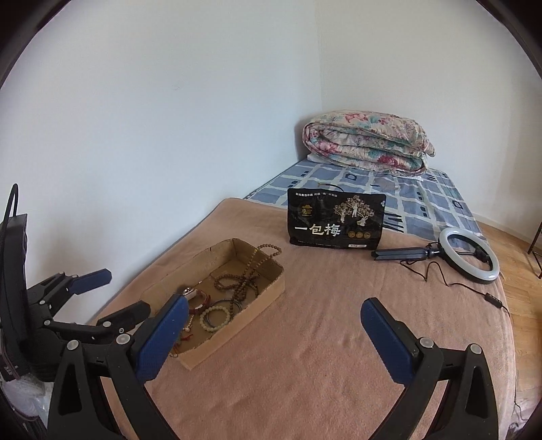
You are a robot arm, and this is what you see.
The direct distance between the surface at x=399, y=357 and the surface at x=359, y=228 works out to 43.8 cm.
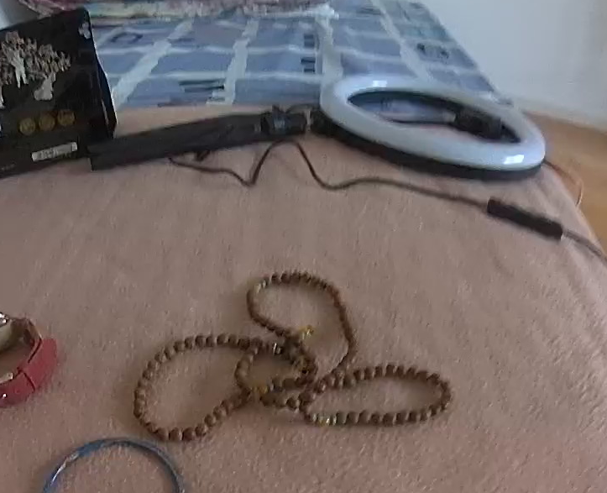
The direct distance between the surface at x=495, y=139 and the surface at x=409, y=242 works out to 25.3 cm.
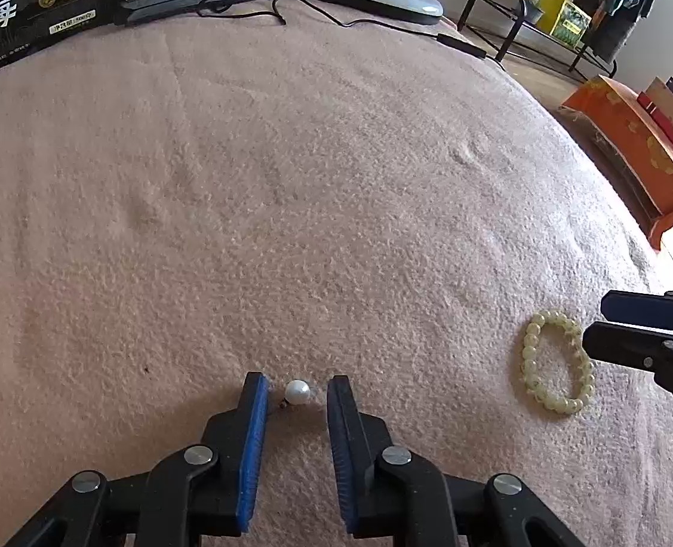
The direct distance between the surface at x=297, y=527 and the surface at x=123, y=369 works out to 8.1 cm.
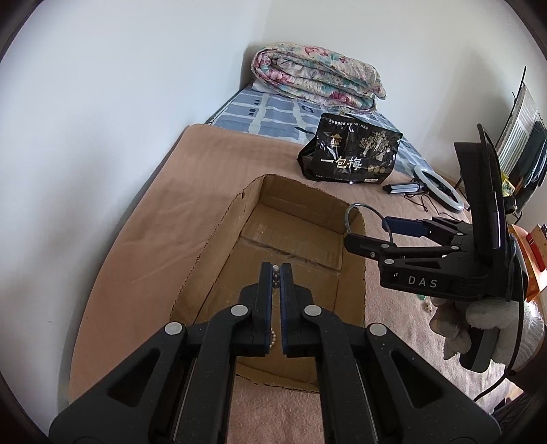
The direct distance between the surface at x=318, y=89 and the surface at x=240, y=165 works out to 80.8 cm.
